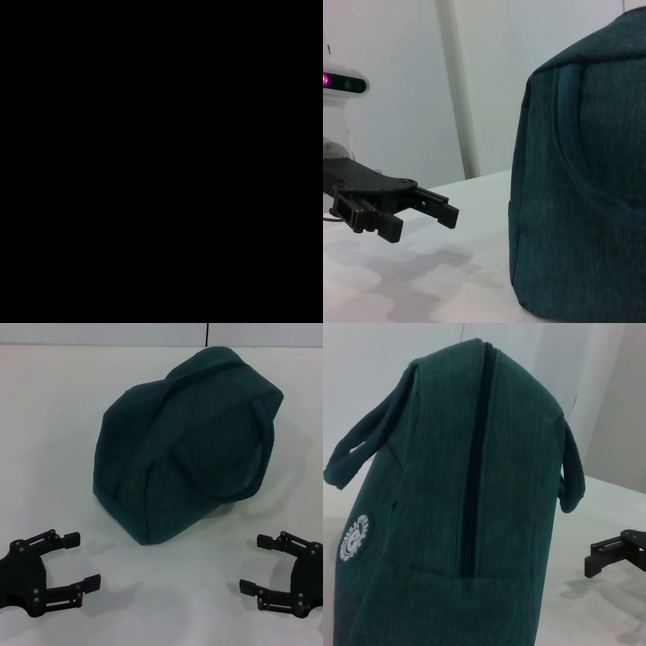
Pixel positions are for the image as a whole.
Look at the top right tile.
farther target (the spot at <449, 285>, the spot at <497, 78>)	the spot at <497, 78>
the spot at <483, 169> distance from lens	1.23 m
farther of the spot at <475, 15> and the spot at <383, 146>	the spot at <383, 146>
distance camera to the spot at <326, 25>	1.21 m
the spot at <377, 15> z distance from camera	1.21 m
